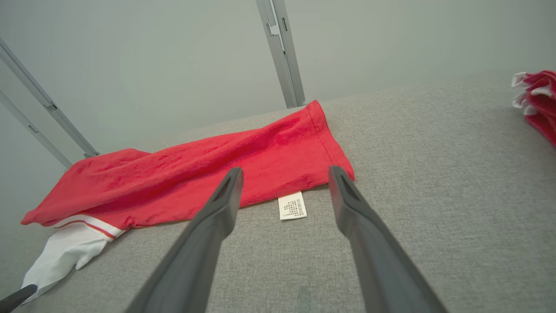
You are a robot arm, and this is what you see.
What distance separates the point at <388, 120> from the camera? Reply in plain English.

About 292 mm.

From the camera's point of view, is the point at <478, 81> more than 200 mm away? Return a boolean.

true

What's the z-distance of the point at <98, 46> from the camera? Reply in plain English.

The camera is 722 mm from the point at <98, 46>.

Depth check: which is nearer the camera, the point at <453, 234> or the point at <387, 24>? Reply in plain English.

The point at <453, 234> is in front.

